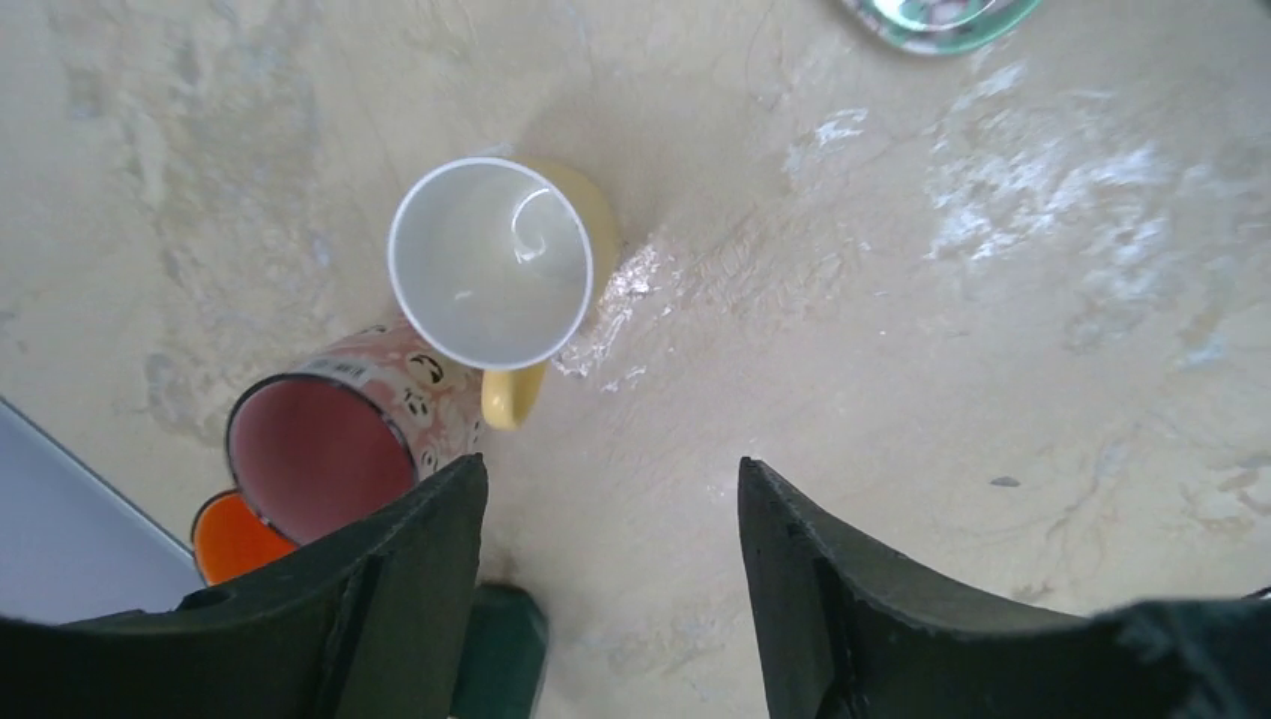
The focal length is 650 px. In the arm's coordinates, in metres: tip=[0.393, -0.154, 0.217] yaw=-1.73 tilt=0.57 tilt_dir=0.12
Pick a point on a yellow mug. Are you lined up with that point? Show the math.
Yellow mug: pixel (505, 225)
Where the gripper would land: (692, 300)
Gap right in the image ≈ -0.100 m
Gap up in the image ≈ 0.036 m
Image right, in the arm's axes = (cos(yaw), sin(yaw)) = (cos(-1.73), sin(-1.73)) = (-0.159, -0.987)
Image up, in the arm's axes = (-sin(yaw), cos(yaw)) = (0.987, -0.159)
Move = gap right × image right + gap up × image up = -0.100 × (-0.159, -0.987) + 0.036 × (0.987, -0.159) = (0.051, 0.093) m
New position = tip + move = (0.393, -0.154) + (0.051, 0.093) = (0.444, -0.061) m
Distance to move = √(0.051² + 0.093²) = 0.106 m
Lined up (within 0.02 m)? 0.106 ≥ 0.02, so no
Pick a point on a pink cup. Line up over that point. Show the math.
Pink cup: pixel (355, 423)
Where the gripper would land: (692, 300)
Gap right in the image ≈ -0.122 m
Gap up in the image ≈ -0.033 m
Image right, in the arm's axes = (cos(yaw), sin(yaw)) = (cos(-1.73), sin(-1.73)) = (-0.159, -0.987)
Image up, in the arm's axes = (-sin(yaw), cos(yaw)) = (0.987, -0.159)
Move = gap right × image right + gap up × image up = -0.122 × (-0.159, -0.987) + (-0.033) × (0.987, -0.159) = (-0.013, 0.126) m
New position = tip + move = (0.393, -0.154) + (-0.013, 0.126) = (0.380, -0.028) m
Distance to move = √((-0.013)² + 0.126²) = 0.127 m
Already lined up (within 0.02 m)? 0.127 ≥ 0.02, so no
